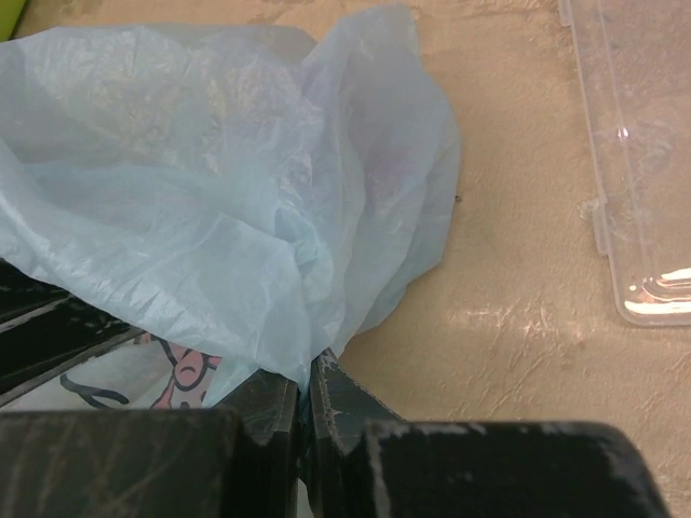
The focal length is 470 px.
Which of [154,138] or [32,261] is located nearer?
[32,261]

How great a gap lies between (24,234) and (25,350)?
0.04 meters

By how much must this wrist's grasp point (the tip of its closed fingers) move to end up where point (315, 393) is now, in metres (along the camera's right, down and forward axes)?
(0.007, -0.001, -0.053)

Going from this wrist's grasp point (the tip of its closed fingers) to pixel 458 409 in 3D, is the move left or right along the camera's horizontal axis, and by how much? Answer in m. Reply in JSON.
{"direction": "right", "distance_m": 0.066}

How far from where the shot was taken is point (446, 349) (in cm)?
23.4

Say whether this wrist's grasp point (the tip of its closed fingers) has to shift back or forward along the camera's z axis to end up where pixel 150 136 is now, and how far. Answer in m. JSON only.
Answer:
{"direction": "forward", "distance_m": 0.026}

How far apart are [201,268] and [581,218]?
179 millimetres

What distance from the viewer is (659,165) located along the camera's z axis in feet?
0.72

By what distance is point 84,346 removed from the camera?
163 mm

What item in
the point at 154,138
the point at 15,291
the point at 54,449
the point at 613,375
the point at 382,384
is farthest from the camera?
the point at 382,384

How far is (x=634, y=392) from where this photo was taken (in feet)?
0.68

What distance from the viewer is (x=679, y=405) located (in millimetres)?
201

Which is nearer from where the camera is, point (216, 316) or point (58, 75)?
point (216, 316)

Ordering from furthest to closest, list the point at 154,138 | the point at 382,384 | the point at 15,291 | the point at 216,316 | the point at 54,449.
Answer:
1. the point at 382,384
2. the point at 154,138
3. the point at 15,291
4. the point at 216,316
5. the point at 54,449

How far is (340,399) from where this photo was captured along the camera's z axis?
8.9 cm

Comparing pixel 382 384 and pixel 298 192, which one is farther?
pixel 382 384

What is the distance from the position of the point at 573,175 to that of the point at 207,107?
0.561 ft

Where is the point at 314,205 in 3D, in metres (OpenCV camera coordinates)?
(-0.010, -0.017, 0.149)

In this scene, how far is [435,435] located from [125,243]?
0.409 ft

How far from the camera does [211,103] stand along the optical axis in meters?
0.17

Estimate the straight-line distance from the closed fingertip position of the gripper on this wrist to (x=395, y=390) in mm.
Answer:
105

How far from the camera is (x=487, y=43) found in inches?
10.12

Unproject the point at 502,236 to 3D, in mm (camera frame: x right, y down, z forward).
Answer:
(76, -11, 236)

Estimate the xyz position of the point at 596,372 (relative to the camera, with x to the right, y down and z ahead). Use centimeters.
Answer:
(11.0, 5.0, 21.2)

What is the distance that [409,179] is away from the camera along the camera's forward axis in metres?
0.21

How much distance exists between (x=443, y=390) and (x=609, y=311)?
0.08 m

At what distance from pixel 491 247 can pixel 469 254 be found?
1.1 centimetres
